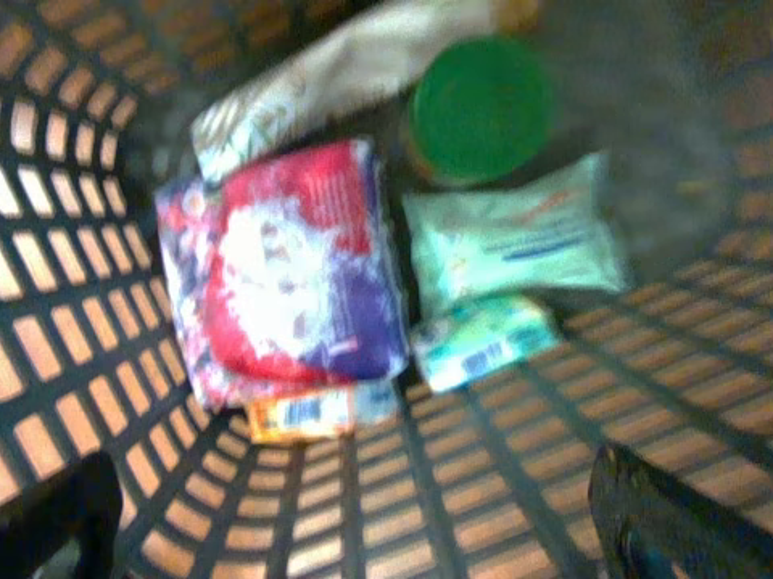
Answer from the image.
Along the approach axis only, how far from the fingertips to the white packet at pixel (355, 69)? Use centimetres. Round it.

25 cm in the pointing direction.

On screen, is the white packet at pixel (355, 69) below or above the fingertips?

The white packet at pixel (355, 69) appears above the fingertips in the photo.

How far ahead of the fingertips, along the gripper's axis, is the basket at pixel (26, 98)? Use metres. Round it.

Estimated 0.18 m.

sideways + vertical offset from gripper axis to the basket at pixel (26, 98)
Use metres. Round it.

It's 0.15 m left and 0.05 m up.

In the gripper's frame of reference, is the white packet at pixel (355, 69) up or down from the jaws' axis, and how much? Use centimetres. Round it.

Move the gripper 5 cm up.

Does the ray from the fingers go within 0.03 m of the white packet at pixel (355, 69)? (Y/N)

N

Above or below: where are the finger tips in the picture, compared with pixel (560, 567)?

The finger tips appear above pixel (560, 567) in the picture.

